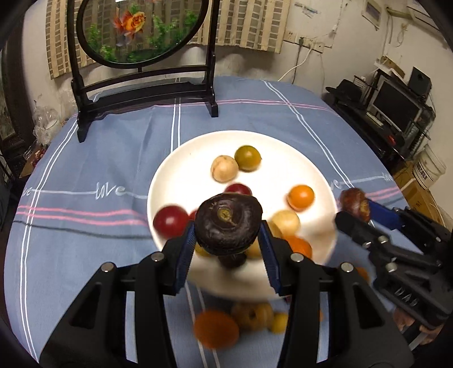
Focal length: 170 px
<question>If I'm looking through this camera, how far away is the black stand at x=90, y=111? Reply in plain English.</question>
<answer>0.321 m.</answer>
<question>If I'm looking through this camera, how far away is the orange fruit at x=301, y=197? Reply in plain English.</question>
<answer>0.215 m.</answer>
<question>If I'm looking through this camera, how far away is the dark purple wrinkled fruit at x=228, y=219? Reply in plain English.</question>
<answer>0.109 m.</answer>
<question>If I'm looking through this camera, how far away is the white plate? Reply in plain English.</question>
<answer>0.245 m.</answer>
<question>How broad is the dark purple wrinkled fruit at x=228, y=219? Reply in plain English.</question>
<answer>Looks like 0.042 m.</answer>
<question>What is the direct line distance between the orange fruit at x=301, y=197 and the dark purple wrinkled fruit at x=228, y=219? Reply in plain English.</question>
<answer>Somewhere around 0.143 m.</answer>
